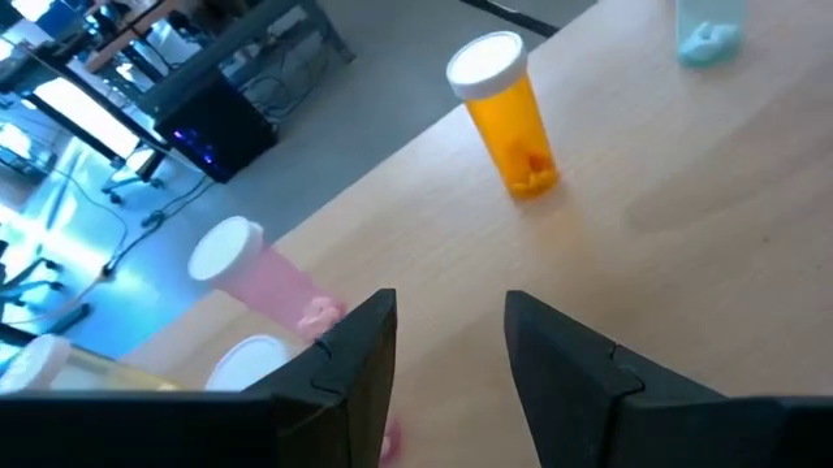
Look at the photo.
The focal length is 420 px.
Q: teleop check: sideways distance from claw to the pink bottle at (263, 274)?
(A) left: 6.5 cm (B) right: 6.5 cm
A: A
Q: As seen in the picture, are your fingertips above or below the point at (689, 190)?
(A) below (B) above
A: A
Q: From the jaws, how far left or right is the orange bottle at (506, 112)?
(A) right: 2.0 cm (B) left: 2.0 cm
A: A
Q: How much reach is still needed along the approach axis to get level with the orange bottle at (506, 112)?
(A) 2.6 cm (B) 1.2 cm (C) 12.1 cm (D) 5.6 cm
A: D
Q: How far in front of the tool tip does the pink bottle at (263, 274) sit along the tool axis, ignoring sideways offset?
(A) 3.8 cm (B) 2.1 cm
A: A
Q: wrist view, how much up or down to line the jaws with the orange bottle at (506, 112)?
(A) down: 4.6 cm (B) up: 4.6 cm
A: B
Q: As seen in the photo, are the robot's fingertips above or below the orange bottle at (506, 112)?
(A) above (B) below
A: B
